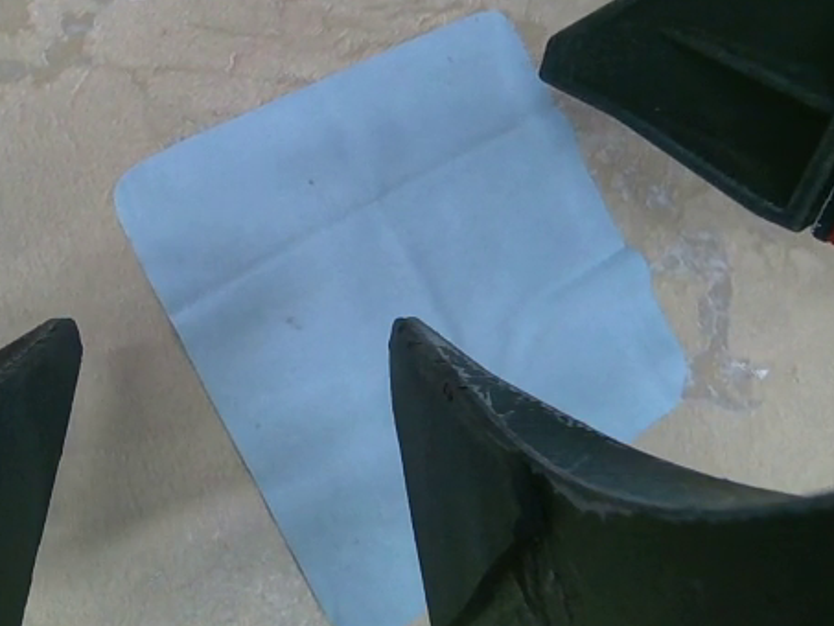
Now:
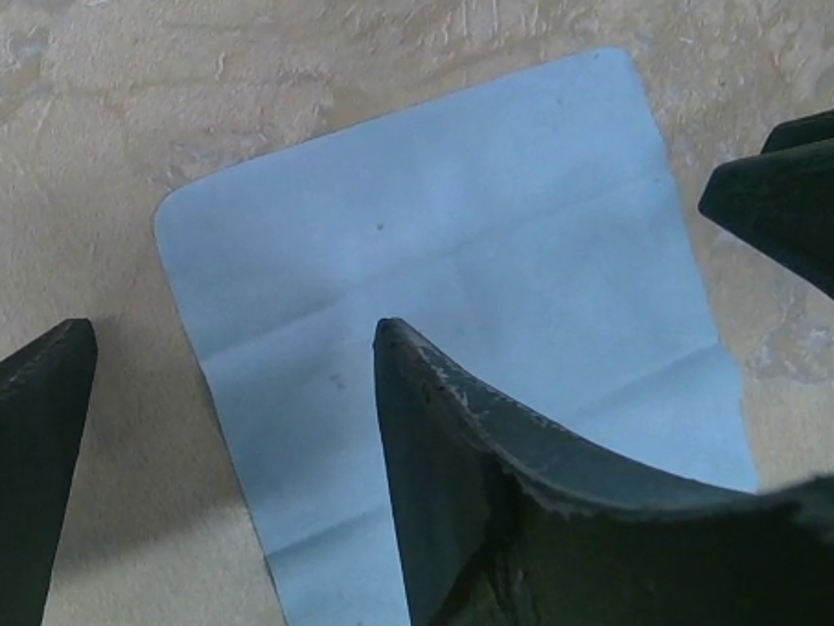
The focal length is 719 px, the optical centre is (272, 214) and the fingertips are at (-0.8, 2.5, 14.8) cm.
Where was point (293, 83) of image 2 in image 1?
[290, 84]
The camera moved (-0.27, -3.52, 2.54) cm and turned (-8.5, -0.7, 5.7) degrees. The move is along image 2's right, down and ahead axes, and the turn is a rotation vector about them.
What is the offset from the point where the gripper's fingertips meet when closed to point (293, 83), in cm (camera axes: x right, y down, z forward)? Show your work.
Match in image 1: (290, 84)
Lens distortion: small
With the camera's turn undone = (290, 84) rotated by (8.5, 0.7, -5.7) degrees = (281, -32)
Disparity in y = -32 − 83 = -115 px
Pixels from centre = -32 − 214 = -246 px
Depth = (focal length × move down − pixels from centre × move ahead) / disparity = (719 × (-3.52) − (-246) × 2.54) / (-115) = (-2530.88 − (-624.84)) / (-115) = -1906.04 / (-115) = 16.6 cm
Right of the camera = (x − centre x) × depth / focal length = (293 − 272) × 16.6 / 719 = 0.5 cm
Down from the camera = (y − centre y) × depth / focal length = (83 − 214) × 16.6 / 719 = -3.0 cm
From the fingertips = (right, down, depth) − fingertips = (0.5, -3.0, 16.6) − (-0.8, 2.5, 14.8) = (1.3, -5.5, 1.8) cm
If I closed now, would that point be between the fingertips? no
